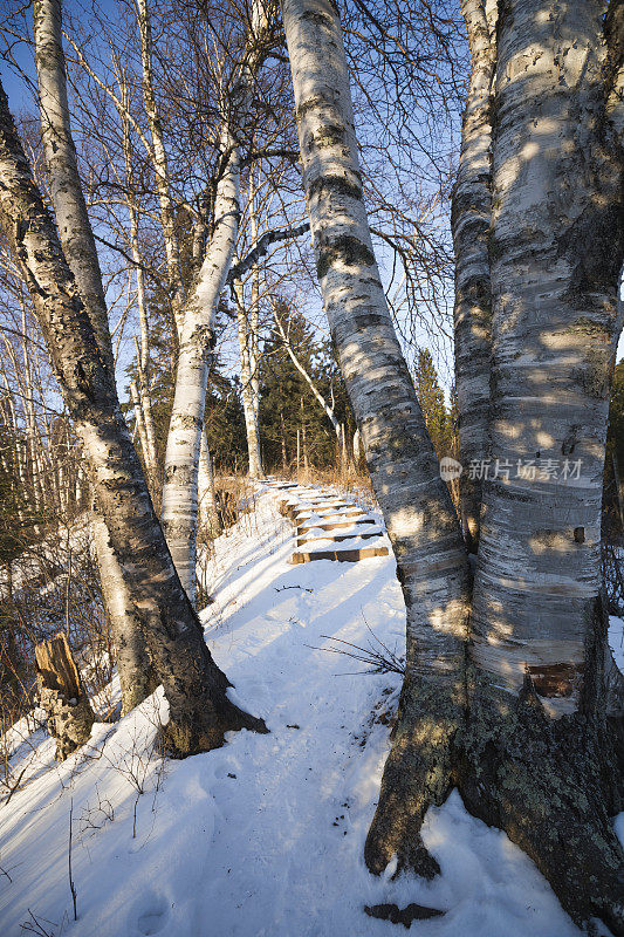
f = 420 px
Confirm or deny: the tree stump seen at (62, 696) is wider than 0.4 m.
no
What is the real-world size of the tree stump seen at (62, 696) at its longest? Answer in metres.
Around 0.61 m long.
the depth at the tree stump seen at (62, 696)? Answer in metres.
The tree stump seen at (62, 696) sits about 2.23 m away.
